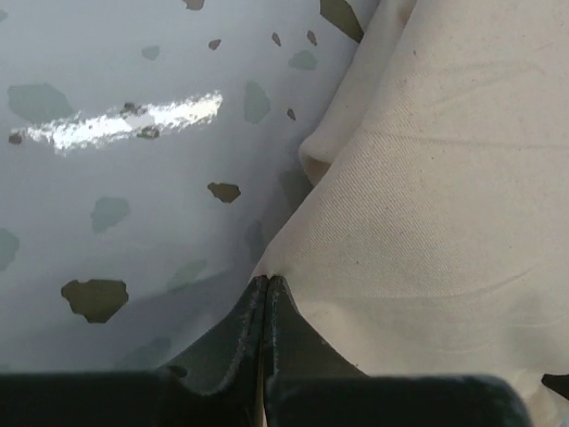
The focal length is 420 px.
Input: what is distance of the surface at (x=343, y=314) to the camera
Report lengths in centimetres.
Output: 17
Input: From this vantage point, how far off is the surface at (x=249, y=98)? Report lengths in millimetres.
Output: 159
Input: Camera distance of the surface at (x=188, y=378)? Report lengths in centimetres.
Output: 7
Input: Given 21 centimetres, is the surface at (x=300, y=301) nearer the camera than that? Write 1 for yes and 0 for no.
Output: 1
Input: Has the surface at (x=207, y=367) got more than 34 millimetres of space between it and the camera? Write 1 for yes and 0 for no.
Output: 1
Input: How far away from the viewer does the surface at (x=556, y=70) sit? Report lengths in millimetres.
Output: 174
